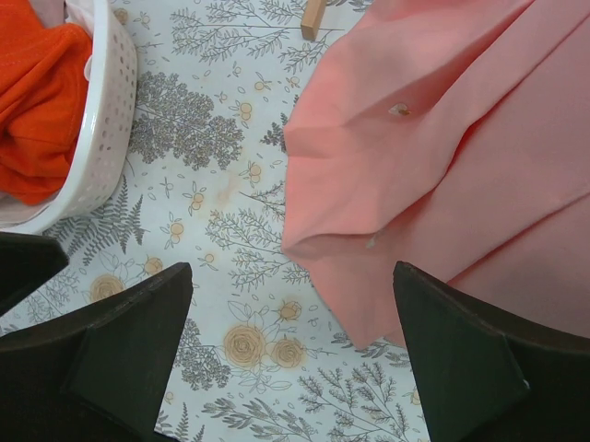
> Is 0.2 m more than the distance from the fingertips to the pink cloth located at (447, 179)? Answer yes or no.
yes
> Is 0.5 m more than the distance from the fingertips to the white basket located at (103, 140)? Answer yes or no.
yes
